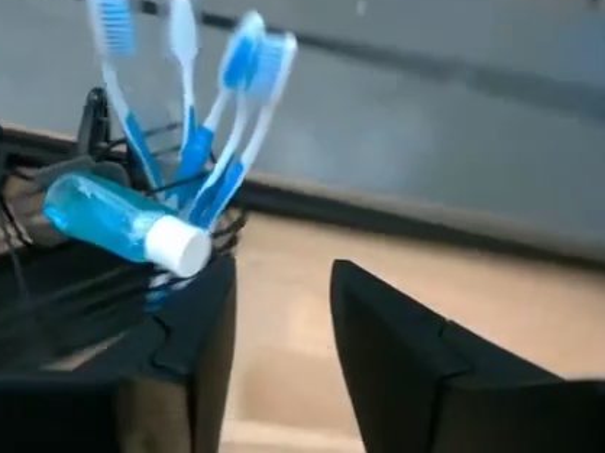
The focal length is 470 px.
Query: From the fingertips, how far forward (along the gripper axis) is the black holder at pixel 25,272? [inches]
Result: 6.5
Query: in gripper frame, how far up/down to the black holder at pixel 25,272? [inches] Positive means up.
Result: -3.6
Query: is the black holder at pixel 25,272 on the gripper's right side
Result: no
